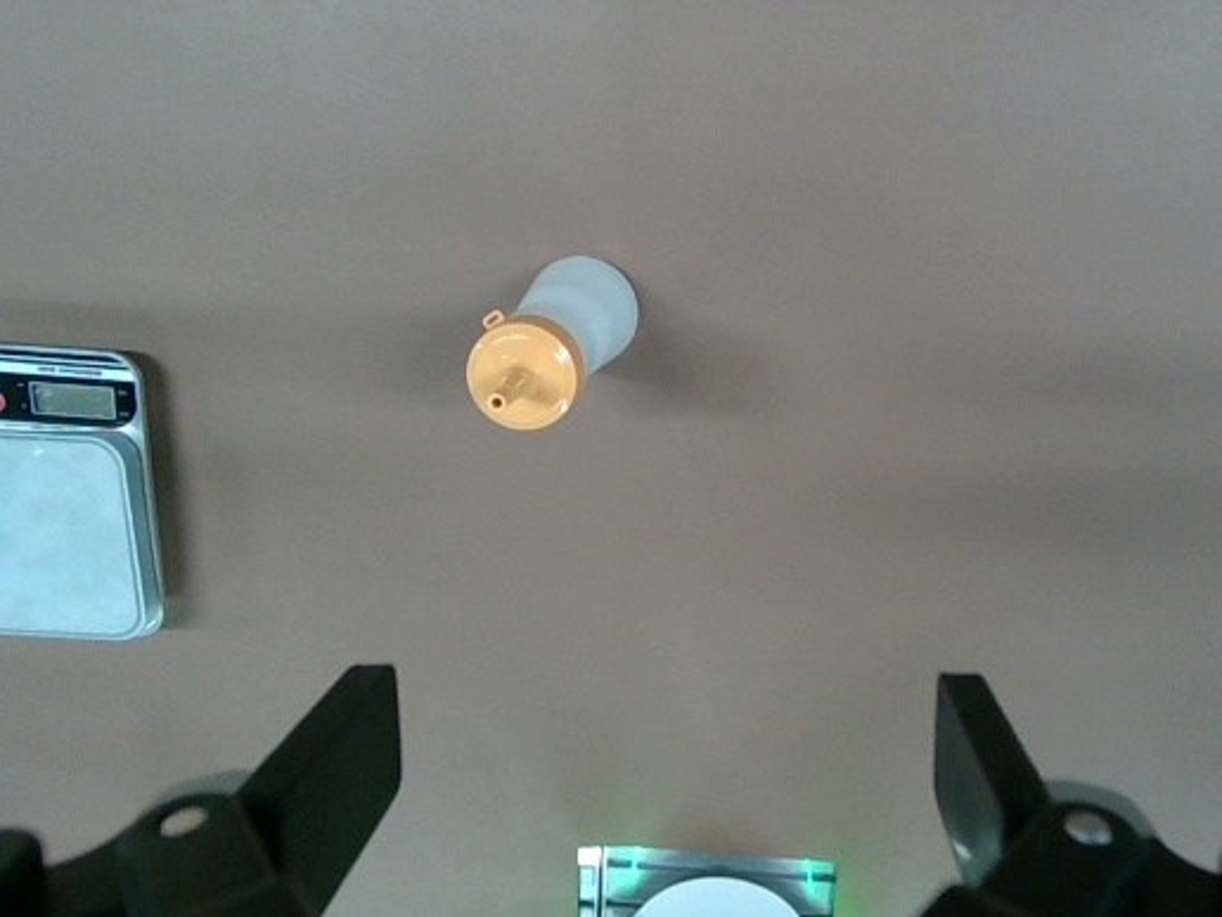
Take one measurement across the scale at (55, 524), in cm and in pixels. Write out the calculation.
True span ≈ 19.7 cm
Opposite edges: (67, 349), (67, 636)
Apparent span = 636 - 349 = 287 px
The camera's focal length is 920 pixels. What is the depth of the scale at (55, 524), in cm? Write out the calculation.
Distance from the camera = focal length × true span / apparent span = 920 × 19.7 / 287 = 63.1 cm
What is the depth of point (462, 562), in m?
0.635
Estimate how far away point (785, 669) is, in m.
0.648
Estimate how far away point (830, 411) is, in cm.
59.8
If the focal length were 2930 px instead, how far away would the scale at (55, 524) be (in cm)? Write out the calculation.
Distance from the camera = focal length × true span / apparent span = 2930 × 19.7 / 287 = 201.1 cm
